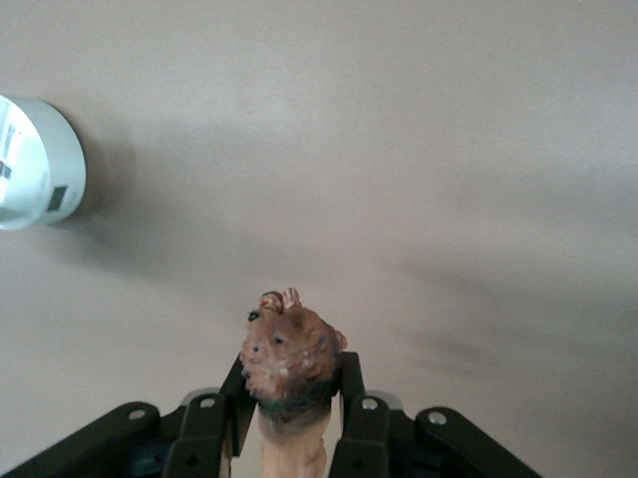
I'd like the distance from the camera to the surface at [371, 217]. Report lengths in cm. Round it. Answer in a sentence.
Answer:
Along the camera's viewing axis, the surface at [371, 217] is 29cm out.
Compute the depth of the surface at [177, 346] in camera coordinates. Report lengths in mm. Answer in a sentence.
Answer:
From where the picture was taken, the surface at [177, 346] is about 370mm away.
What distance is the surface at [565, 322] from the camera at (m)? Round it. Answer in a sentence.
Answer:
The surface at [565, 322] lies at roughly 0.28m from the camera.
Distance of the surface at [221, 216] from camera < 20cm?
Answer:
no
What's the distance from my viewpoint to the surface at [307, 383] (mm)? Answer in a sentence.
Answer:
In this image, the depth of the surface at [307, 383] is roughly 116mm.
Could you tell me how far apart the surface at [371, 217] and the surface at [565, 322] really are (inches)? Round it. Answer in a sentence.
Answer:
The surface at [371, 217] and the surface at [565, 322] sit about 6in from each other.
